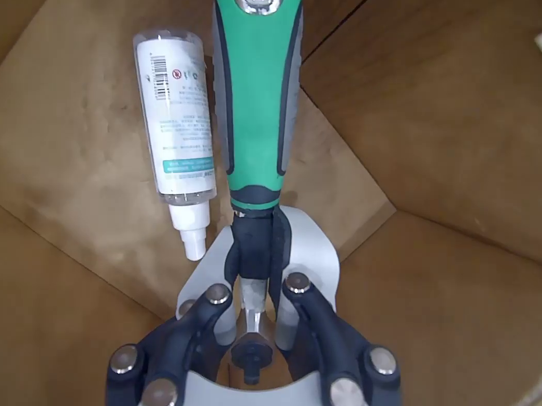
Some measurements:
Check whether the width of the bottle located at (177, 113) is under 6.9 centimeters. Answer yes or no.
Yes.
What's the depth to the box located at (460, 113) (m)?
0.104 meters.
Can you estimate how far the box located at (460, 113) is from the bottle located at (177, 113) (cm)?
14.5 centimeters.
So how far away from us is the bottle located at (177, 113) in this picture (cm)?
14.8 centimeters.
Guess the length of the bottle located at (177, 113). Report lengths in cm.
14.9 centimeters.
